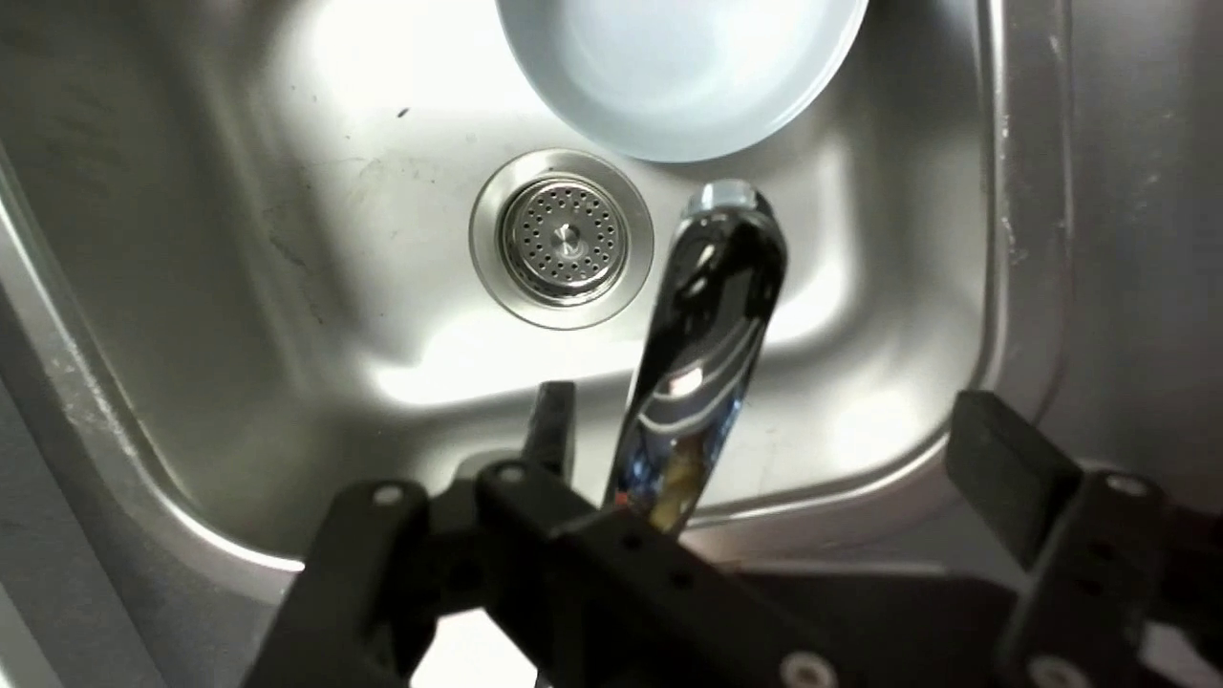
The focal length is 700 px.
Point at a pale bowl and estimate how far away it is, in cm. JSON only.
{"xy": [682, 77], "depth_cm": 39.7}
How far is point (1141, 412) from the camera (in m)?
0.387
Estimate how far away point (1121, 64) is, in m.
0.331
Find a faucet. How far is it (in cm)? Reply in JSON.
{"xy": [697, 354], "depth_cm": 15.9}
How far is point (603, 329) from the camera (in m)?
0.463
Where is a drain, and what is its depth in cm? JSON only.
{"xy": [563, 240], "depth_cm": 44.5}
